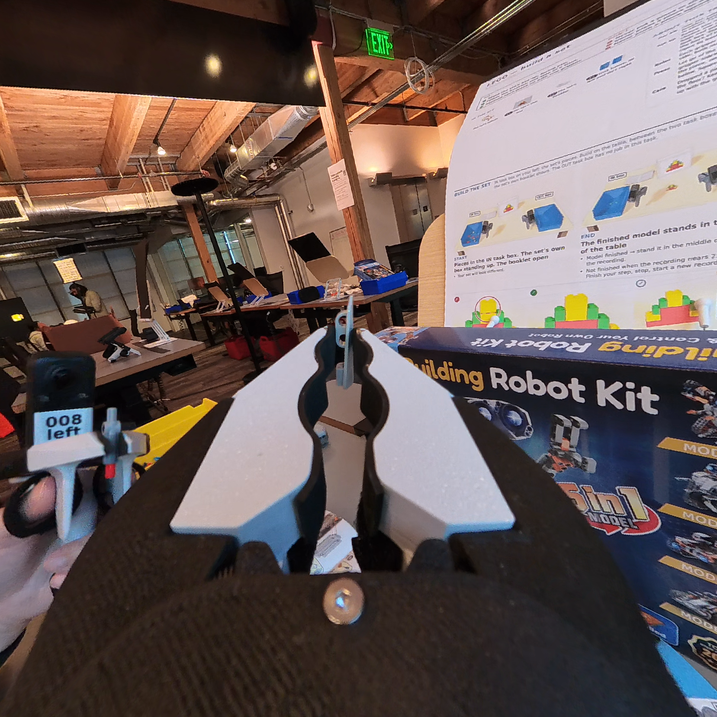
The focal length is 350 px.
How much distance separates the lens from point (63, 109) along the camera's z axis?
162.09 inches

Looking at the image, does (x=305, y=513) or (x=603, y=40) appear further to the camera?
(x=603, y=40)

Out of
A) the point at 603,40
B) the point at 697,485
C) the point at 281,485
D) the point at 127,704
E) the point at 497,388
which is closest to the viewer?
the point at 127,704

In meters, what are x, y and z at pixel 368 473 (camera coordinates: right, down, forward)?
(0.002, 0.025, 0.075)

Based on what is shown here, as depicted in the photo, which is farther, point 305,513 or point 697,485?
point 697,485

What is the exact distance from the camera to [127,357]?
1817 millimetres

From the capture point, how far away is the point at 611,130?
32.5 cm

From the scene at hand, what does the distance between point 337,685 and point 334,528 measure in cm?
41.1

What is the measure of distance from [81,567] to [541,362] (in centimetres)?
25.5

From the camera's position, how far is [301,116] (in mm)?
4095

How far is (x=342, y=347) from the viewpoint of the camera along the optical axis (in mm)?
138

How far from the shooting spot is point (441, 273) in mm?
447

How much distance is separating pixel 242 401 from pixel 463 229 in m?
0.398

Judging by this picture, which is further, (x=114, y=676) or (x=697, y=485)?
(x=697, y=485)

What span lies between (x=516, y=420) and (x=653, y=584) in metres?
0.137

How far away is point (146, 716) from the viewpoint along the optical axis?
0.040 m

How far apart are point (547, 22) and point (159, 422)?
272.71 inches

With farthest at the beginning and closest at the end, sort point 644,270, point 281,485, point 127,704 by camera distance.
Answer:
1. point 644,270
2. point 281,485
3. point 127,704

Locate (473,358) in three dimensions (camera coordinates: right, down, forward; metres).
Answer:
(0.092, 0.000, 0.285)

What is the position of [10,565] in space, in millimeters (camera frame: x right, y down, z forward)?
(-229, 136, 222)

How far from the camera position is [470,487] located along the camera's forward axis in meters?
0.071

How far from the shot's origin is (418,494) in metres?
0.070

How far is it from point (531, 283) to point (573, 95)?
189mm
